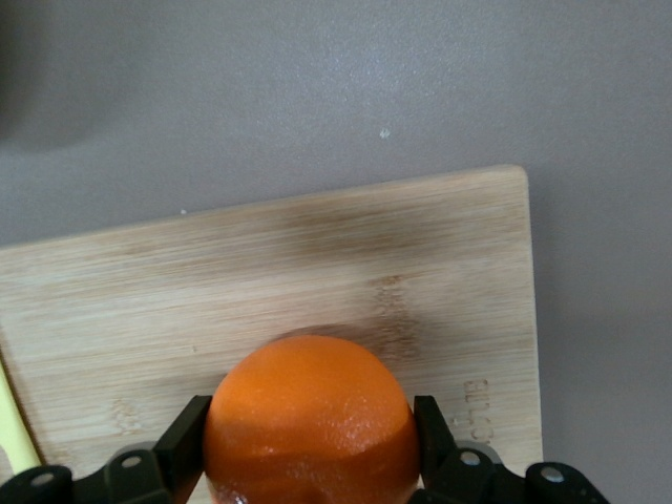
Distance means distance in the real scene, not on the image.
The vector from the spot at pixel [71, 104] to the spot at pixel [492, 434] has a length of 0.222m.
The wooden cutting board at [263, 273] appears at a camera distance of 0.162m.
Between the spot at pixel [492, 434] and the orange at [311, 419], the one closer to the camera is the orange at [311, 419].
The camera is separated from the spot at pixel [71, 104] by 0.162m.
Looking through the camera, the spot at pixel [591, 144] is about 0.157m away.
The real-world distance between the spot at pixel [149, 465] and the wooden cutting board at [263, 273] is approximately 0.076m.
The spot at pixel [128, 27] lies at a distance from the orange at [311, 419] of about 0.158m.
